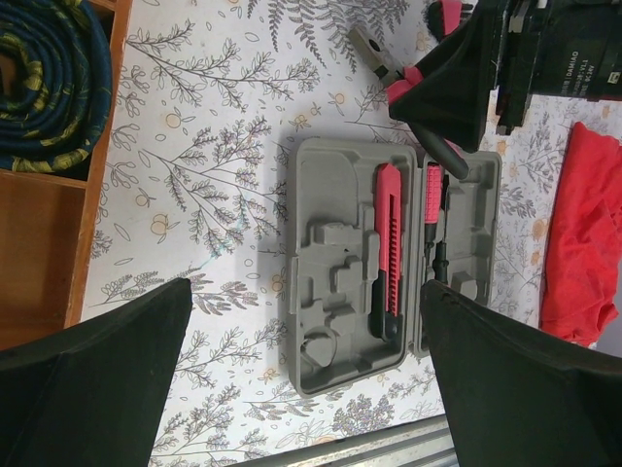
Would rotating the camera to the right push the wooden tray at pixel column 49, row 211 further from the centre of view?
Yes
Which vertical line of a 3x3 composition grid lies farther from the wooden tray at pixel column 49, row 211: right or left?
Right
